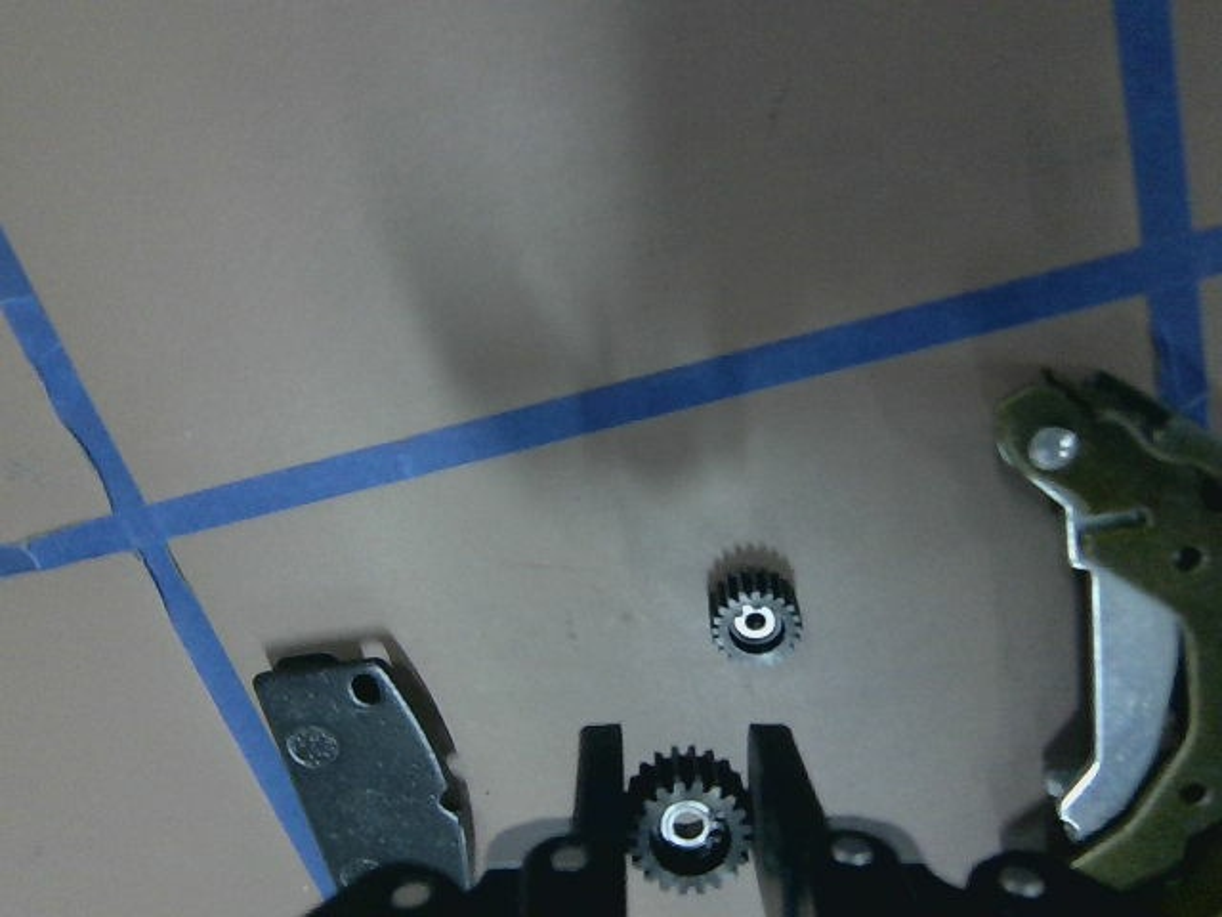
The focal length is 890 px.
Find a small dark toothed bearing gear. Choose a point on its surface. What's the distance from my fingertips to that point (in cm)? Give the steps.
Where the fingertips would meet: at (684, 779), depth ≈ 16.0 cm
Small dark toothed bearing gear: at (753, 606), depth ≈ 20.5 cm
Forward = object depth - fingertip depth = 20.5 - 16.0 = 4.5 cm
Right of the fingertips ≈ 1.9 cm
Down from the fingertips ≈ -2.4 cm
Distance = √(forward² + right² + down²) = √(4.5² + 1.9² + (-2.4)²) = 5.4 cm
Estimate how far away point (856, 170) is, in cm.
17.5
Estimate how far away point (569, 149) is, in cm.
17.6
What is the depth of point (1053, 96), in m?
0.168
